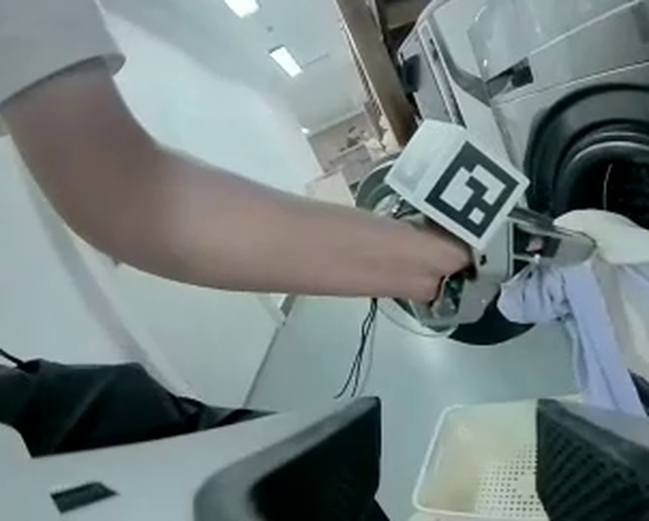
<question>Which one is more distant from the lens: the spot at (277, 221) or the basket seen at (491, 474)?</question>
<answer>the basket seen at (491, 474)</answer>
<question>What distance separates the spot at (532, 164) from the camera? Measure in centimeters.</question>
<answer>~37.2 centimeters</answer>
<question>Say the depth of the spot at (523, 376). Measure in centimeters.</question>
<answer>~78.6 centimeters</answer>
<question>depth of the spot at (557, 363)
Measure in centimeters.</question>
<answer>~73.7 centimeters</answer>
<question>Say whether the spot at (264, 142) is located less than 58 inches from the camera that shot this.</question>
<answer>nope</answer>
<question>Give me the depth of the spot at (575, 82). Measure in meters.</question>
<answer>~0.207 meters</answer>
